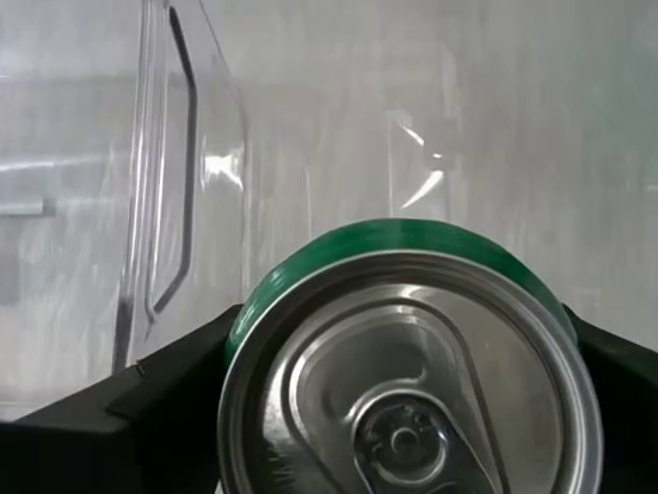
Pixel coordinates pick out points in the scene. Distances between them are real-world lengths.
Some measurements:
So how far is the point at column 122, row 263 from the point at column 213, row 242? 4.1 centimetres
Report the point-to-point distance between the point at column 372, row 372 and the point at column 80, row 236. 17.6 centimetres
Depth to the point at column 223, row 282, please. 19.3 centimetres
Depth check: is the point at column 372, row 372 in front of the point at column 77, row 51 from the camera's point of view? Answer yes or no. yes
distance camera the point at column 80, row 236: 20.4 centimetres
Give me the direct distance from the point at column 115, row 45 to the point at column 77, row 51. 1.8 centimetres
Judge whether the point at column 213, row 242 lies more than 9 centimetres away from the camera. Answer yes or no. yes
